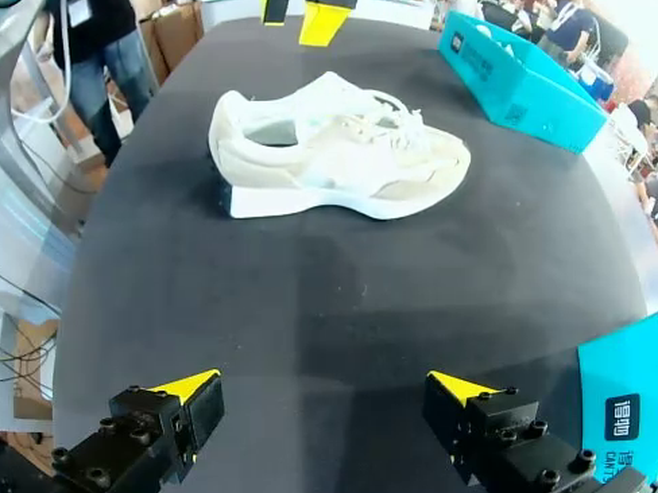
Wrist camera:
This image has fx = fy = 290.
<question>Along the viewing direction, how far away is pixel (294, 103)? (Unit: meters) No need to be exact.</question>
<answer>0.26m</answer>
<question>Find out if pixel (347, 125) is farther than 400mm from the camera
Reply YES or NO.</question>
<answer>NO</answer>
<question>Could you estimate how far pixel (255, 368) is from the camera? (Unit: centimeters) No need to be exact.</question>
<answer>22cm</answer>
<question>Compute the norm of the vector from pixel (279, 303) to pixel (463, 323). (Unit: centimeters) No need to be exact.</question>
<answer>18cm</answer>
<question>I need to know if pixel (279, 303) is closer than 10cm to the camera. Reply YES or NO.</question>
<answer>NO</answer>
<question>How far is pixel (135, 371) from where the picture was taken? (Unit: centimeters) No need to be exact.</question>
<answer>21cm</answer>
